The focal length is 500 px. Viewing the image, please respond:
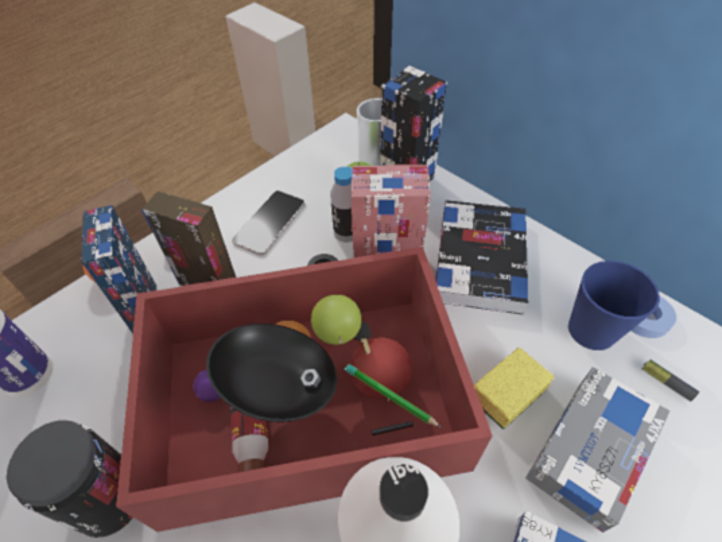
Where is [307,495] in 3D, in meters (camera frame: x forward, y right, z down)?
(0.567, -0.061, 0.254)

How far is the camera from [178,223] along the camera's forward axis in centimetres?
65.0

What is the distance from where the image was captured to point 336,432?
64.2 cm

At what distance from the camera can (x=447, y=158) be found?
45.43 inches

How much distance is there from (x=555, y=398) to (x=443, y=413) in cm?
14.9

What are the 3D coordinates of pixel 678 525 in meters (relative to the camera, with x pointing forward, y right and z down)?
(0.580, 0.352, 0.282)

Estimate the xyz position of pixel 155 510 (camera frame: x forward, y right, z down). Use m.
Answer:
(0.509, -0.212, 0.247)

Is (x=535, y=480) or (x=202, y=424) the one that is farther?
(x=202, y=424)

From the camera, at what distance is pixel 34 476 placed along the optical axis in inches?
18.37

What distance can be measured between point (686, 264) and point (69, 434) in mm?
956

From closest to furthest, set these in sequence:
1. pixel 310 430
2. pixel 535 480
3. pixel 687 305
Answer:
pixel 535 480, pixel 310 430, pixel 687 305

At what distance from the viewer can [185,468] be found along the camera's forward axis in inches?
24.17

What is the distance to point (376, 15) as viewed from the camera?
246.6 centimetres

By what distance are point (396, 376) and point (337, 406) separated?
0.326 feet

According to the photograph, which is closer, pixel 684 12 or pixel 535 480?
pixel 535 480

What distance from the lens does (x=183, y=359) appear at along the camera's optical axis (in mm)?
707

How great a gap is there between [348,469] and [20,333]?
46.7 centimetres

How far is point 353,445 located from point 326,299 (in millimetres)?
189

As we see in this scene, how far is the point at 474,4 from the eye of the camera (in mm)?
883

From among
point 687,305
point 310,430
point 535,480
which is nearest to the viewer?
point 535,480

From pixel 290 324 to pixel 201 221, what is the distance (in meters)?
0.178

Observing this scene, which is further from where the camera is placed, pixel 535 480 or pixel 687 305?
pixel 687 305

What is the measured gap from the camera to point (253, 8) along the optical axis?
2027mm
